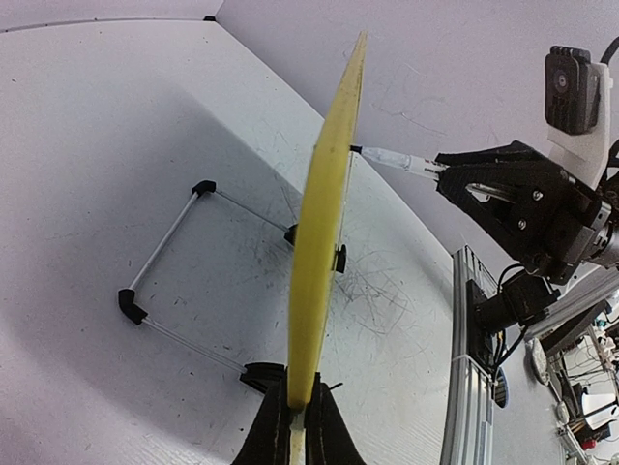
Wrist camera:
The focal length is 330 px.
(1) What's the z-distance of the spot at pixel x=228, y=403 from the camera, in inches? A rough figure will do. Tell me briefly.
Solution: The camera is separated from the spot at pixel x=228, y=403 by 8in.
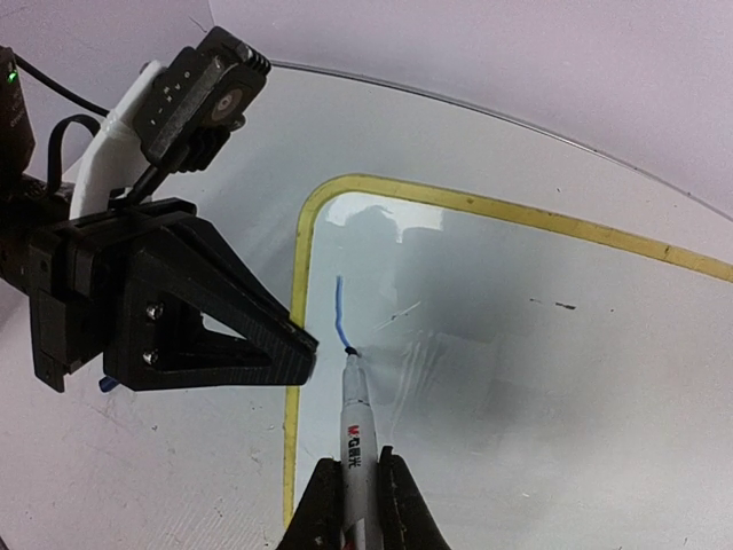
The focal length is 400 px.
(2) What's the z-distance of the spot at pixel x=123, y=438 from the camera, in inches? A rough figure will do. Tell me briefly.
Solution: The camera is separated from the spot at pixel x=123, y=438 by 10in.
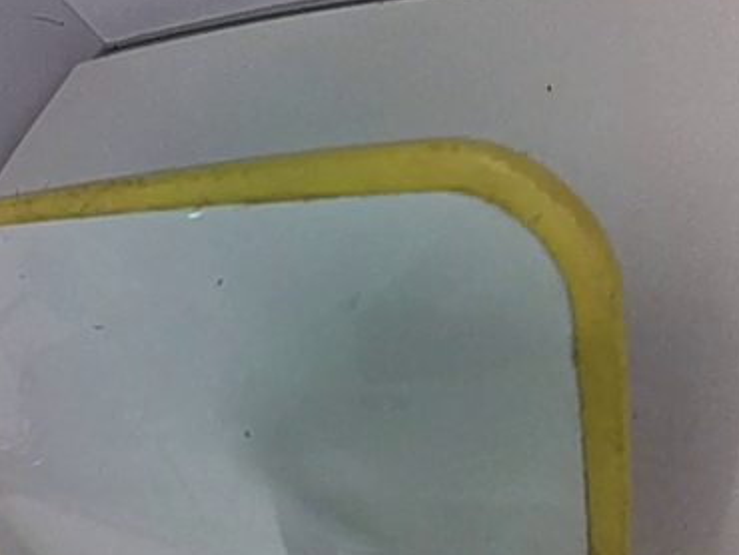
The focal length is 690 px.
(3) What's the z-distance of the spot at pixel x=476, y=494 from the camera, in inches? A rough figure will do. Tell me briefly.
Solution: The camera is separated from the spot at pixel x=476, y=494 by 4in.
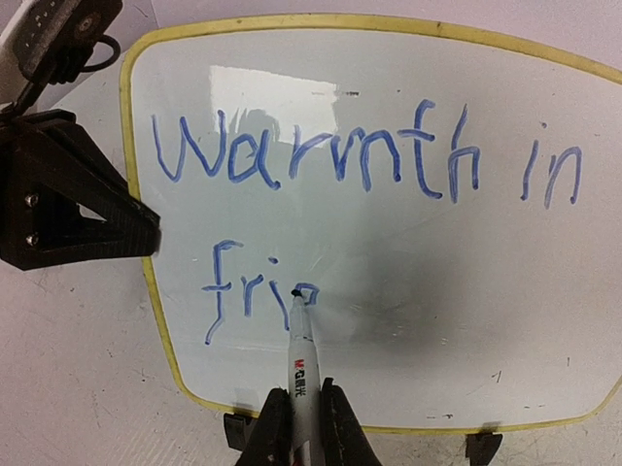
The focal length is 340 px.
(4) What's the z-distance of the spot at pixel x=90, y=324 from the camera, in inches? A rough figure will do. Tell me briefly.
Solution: The camera is separated from the spot at pixel x=90, y=324 by 10in.
